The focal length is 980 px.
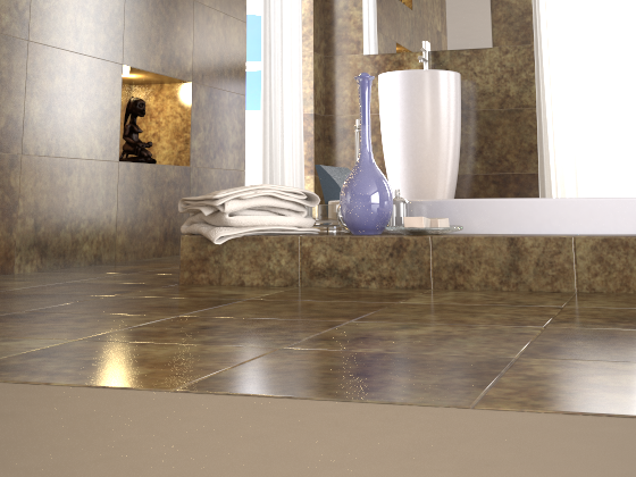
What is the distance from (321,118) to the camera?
5.82 m

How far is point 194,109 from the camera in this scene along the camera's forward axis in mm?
4214

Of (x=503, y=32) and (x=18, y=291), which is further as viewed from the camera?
(x=503, y=32)

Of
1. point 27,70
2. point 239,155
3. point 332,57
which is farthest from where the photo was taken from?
point 332,57

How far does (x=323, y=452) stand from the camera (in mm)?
890

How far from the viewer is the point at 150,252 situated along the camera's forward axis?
3.90 m

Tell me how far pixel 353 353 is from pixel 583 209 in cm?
119

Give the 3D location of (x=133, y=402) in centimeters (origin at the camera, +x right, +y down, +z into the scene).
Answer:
(-19, 17, 111)

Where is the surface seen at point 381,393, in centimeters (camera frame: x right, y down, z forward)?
(7, 16, 114)

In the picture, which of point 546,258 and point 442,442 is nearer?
point 442,442

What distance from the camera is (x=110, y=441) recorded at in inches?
37.0

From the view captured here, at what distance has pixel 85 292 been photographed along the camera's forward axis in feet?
8.00

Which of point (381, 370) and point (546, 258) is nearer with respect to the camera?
point (381, 370)

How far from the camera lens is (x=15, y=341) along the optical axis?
159 centimetres

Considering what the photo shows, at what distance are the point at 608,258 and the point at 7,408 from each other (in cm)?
156

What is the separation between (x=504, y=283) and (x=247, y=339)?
96 cm

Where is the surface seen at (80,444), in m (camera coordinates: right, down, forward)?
(-0.21, 0.17, 0.93)

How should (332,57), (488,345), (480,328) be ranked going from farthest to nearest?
(332,57)
(480,328)
(488,345)

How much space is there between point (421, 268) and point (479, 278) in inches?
5.5

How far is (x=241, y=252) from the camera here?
2592 millimetres

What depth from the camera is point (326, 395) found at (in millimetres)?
1127

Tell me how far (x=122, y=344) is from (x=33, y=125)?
69.9 inches

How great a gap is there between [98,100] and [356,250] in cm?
141
